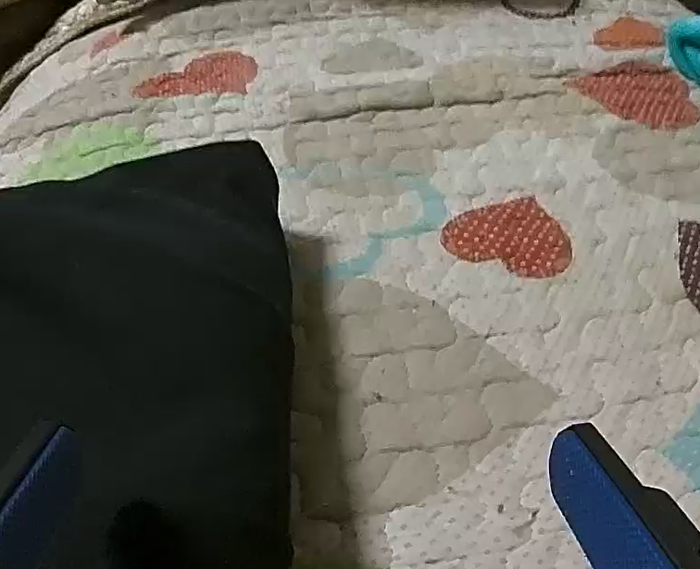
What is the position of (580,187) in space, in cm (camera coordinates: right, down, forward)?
(12.7, -5.2, 29.3)

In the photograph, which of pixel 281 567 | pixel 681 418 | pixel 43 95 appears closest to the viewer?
pixel 281 567

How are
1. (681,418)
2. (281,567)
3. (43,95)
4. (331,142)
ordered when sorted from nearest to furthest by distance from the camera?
1. (281,567)
2. (681,418)
3. (331,142)
4. (43,95)

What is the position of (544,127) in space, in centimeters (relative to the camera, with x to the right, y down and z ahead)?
(12.2, -9.6, 33.1)

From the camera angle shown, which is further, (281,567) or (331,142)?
(331,142)

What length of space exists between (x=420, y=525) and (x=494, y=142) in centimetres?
23.0

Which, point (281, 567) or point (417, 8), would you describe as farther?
point (417, 8)

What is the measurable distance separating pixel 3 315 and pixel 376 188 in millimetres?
196

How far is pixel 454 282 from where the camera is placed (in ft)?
0.835

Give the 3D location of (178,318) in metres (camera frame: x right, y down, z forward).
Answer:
(-0.054, 0.011, 0.174)

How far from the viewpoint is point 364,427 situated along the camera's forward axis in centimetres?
20.5

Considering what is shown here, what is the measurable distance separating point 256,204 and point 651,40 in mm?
382

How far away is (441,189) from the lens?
298 millimetres

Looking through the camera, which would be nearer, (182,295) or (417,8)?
(182,295)

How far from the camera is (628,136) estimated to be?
1.043 ft

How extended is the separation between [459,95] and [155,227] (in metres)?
0.232

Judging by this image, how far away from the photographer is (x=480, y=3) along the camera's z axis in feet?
1.470

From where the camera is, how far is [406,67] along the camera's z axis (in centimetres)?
38.6

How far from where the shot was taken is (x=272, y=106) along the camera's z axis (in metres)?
0.355

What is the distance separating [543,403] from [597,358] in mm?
35

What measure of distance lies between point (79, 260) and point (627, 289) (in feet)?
0.762

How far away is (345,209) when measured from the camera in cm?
29.1

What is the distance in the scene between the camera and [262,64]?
0.403 meters
